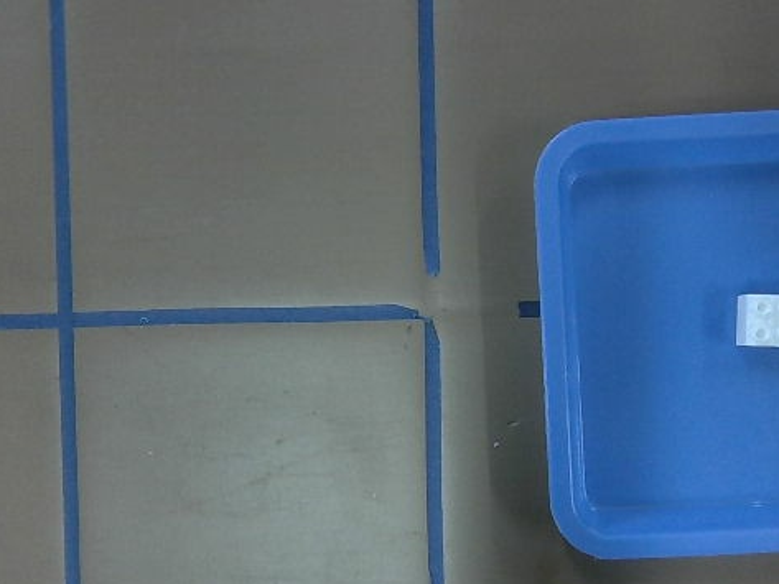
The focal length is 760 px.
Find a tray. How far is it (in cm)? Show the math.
Position in the image: (697, 444)
Endpoints: (756, 111), (777, 550)
Span in pixels = √((777 − 756)² + (550 − 111)²) = 440 px
Actual span ≈ 26.6 cm
Depth = focal length × actual span ÷ span in pixels = 760 × 26.6 ÷ 440 = 45.9 cm
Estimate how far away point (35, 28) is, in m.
0.50
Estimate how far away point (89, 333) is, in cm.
50.3
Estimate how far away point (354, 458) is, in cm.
50.0
